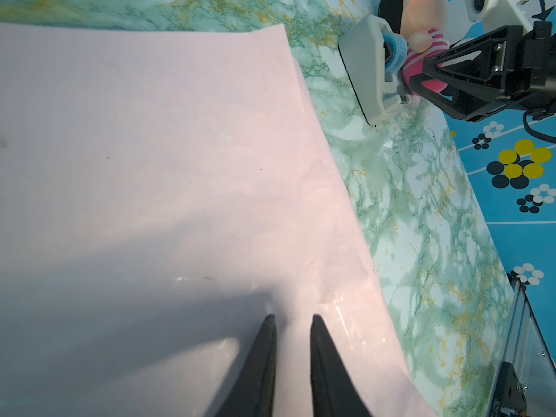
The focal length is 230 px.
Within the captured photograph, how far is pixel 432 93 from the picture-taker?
276 millimetres

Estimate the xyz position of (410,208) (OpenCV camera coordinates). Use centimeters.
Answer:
(18.3, -0.1, 31.1)

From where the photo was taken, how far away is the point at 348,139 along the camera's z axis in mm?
266

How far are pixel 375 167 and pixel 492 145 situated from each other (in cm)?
37.1

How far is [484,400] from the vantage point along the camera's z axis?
315 mm

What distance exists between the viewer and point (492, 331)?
1.217ft

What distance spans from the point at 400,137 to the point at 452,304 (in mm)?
234

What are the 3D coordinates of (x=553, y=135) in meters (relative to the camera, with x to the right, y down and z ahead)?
(0.500, -0.124, 0.386)

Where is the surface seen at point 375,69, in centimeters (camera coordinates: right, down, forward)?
(11.8, -15.7, 26.6)

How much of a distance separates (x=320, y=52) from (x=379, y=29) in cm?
7.4

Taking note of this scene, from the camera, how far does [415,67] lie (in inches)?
13.34

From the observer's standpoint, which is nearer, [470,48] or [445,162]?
[470,48]

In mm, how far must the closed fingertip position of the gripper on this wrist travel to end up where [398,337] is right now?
213

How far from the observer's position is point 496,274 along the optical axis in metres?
0.430

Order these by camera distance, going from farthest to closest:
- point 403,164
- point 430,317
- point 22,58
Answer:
point 403,164
point 430,317
point 22,58

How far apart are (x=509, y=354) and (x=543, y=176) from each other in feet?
1.028

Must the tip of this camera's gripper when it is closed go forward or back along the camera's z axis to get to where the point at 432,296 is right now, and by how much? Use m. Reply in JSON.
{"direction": "forward", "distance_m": 0.201}

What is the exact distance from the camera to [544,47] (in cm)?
19.7

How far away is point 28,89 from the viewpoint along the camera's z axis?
4.92 inches

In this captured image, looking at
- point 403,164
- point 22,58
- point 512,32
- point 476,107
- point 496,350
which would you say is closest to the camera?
point 22,58

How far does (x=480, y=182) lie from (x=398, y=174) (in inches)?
13.01

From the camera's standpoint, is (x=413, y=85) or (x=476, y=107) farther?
(x=413, y=85)

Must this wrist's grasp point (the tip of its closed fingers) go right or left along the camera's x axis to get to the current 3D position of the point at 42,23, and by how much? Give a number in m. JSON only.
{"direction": "left", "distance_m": 0.139}

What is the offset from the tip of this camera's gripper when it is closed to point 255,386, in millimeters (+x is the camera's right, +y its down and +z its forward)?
(-11, -2, -33)

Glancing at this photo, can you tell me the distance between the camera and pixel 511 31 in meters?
0.207

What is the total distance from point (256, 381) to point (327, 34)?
1.124ft

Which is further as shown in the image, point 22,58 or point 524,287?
point 524,287
